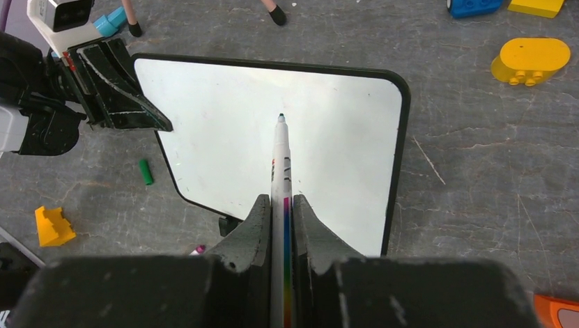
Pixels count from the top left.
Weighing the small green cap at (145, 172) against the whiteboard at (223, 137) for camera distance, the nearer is the whiteboard.
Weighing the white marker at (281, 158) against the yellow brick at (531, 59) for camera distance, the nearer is the white marker.
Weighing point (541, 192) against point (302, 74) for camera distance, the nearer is point (302, 74).
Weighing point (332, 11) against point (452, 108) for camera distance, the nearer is point (452, 108).
